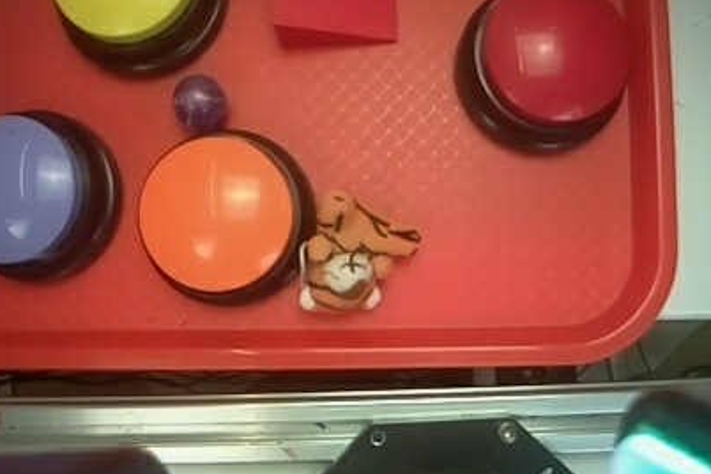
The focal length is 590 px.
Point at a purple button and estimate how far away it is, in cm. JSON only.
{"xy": [11, 188], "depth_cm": 25.7}
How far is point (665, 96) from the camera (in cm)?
29.0
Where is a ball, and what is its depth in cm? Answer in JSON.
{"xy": [202, 103], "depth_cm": 27.4}
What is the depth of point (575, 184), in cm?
30.2
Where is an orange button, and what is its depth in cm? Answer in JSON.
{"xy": [220, 209], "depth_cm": 26.2}
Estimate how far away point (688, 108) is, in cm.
30.9
